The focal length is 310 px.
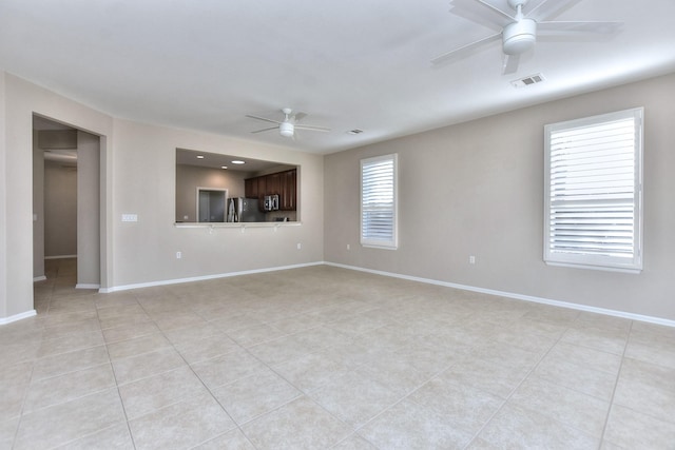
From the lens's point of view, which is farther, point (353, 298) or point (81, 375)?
point (353, 298)

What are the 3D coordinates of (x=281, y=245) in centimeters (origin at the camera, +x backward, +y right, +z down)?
(-686, -125, 44)

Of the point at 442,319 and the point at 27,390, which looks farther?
the point at 442,319

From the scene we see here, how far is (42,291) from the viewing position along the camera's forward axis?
4711 millimetres

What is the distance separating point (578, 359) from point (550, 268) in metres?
1.83

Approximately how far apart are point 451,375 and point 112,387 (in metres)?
2.37

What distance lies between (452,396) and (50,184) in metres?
10.7

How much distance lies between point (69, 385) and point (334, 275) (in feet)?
14.2

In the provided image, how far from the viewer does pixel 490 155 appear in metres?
4.61

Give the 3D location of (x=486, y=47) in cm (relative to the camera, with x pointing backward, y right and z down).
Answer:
(-265, 127, -151)

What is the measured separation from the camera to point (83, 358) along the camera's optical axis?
251cm

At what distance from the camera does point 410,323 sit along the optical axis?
133 inches

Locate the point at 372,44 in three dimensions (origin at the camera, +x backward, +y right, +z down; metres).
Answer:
(-2.69, 0.31, -1.56)

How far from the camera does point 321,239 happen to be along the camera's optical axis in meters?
7.57

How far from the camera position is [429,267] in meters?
5.40

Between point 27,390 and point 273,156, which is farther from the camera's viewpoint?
point 273,156

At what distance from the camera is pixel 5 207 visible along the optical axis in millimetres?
3258

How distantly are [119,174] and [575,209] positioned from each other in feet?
20.9

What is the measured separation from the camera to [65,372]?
90.2 inches

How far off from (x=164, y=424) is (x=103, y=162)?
14.5 feet

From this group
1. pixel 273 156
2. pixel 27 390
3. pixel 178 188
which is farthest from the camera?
pixel 178 188

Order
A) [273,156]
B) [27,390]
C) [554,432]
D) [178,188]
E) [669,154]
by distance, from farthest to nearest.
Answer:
[178,188]
[273,156]
[669,154]
[27,390]
[554,432]

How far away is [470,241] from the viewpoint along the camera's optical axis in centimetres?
486
